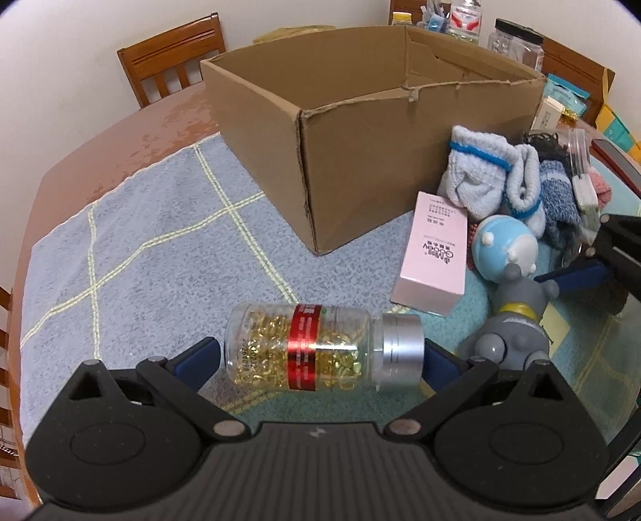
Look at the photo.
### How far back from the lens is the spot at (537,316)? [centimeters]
I'd say 12.9 centimeters.

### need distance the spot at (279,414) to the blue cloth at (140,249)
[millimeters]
182 millimeters

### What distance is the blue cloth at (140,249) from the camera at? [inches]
The blue cloth at (140,249) sits about 8.9 inches away.

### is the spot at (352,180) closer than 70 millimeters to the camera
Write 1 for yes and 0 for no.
0

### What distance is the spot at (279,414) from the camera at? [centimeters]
That's 14.8 centimeters.

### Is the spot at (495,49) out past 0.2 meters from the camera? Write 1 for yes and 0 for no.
1

